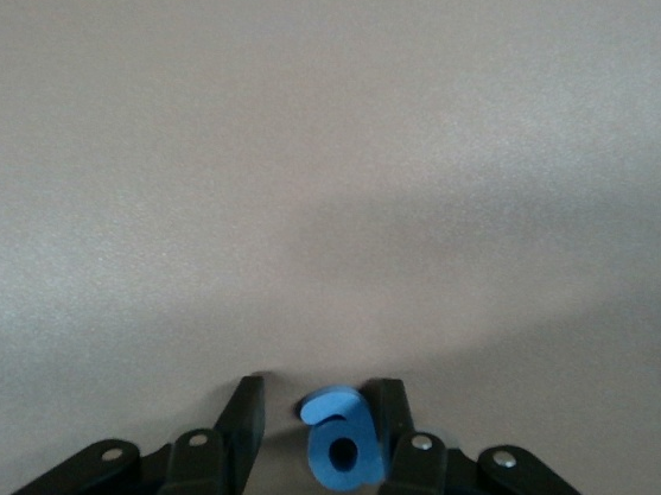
[request] depth from camera for the point at (x=629, y=292)
A rough figure will do.
[reply] Estimated at 162 millimeters.
[request] depth from camera for the point at (x=40, y=482)
A rough figure will do.
[reply] Close to 101 millimeters.
[request] Using depth, how far is the point at (x=58, y=471) from the point at (x=382, y=58)? A rough figure will do.
[reply] Straight line: 151 millimeters.
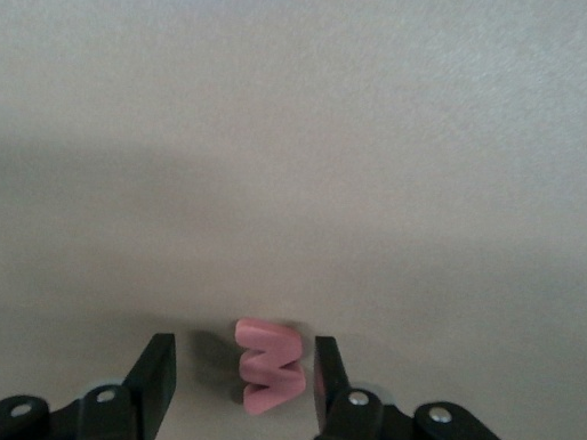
[request] depth from camera for the point at (x=247, y=174)
A rough figure will do.
[reply] Estimated at 153 millimeters.
[request] depth from camera for the point at (x=54, y=50)
A rough figure will do.
[reply] Close to 139 millimeters.
[request] Using depth, how far is the point at (x=210, y=391) from the point at (x=506, y=392)? A rough figure will do.
[reply] Straight line: 115 millimeters.
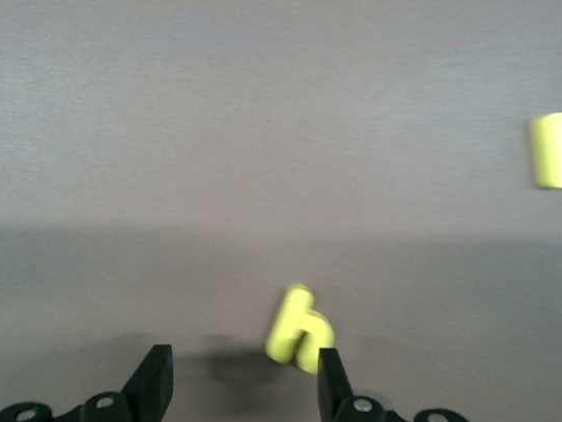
[request] depth from camera for the point at (x=336, y=231)
A rough figure will do.
[reply] Estimated at 172 millimeters.
[request] depth from camera for the point at (x=84, y=386)
A rough figure will do.
[reply] Close to 171 millimeters.
[request] Using depth, how far is the point at (x=346, y=112) from the point at (x=84, y=386)? A rough figure will do.
[reply] Straight line: 165 millimeters.
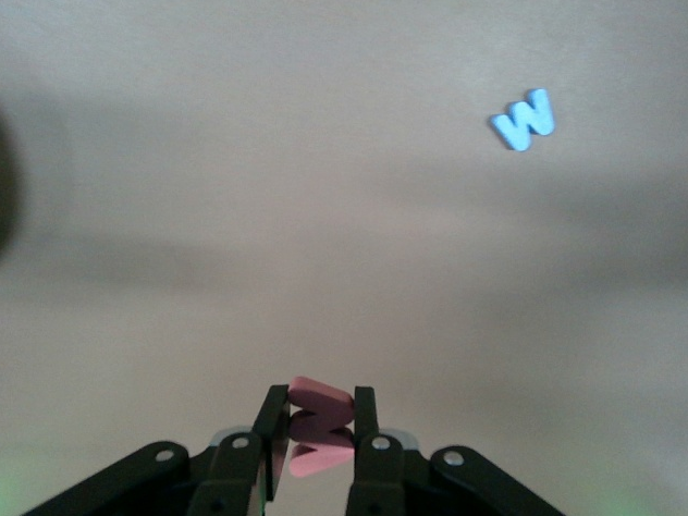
[request] depth from camera for the point at (x=168, y=499)
A rough figure will do.
[reply] Estimated at 104 millimeters.
[request] depth from camera for the point at (x=29, y=93)
A rough figure will do.
[reply] Close to 273 millimeters.
[request] Using depth, how far is the point at (x=345, y=341) from the point at (x=168, y=499)? A rough figure will do.
[reply] Straight line: 257 millimeters.
